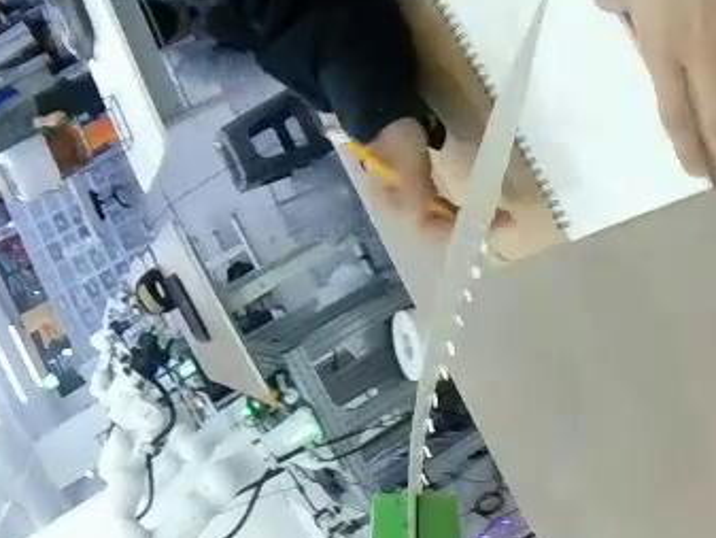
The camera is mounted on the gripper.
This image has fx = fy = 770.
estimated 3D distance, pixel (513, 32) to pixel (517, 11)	2 centimetres
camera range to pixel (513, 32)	48 centimetres
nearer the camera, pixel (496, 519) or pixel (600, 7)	pixel (600, 7)
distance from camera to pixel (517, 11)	46 centimetres
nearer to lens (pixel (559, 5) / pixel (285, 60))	pixel (559, 5)
